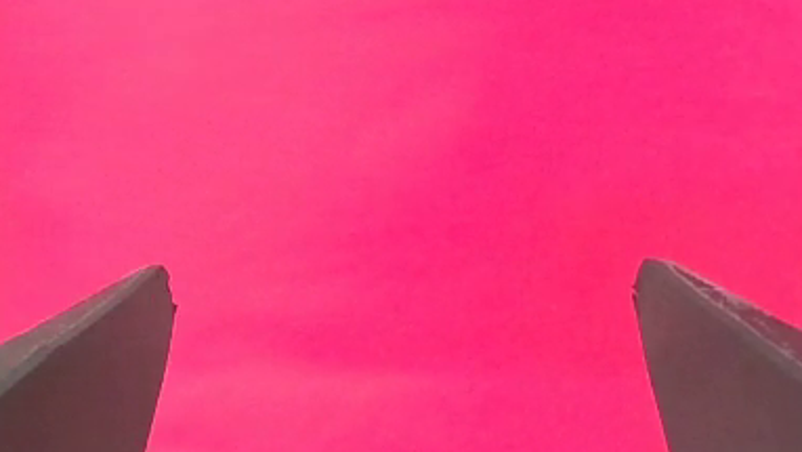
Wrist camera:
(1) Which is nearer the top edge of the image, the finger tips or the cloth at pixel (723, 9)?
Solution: The cloth at pixel (723, 9).
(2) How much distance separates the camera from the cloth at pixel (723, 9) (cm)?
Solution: Approximately 40.7cm.
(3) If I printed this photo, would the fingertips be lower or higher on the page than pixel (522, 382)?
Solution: Higher.
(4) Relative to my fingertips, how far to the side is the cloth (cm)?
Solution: Right 15.7cm.
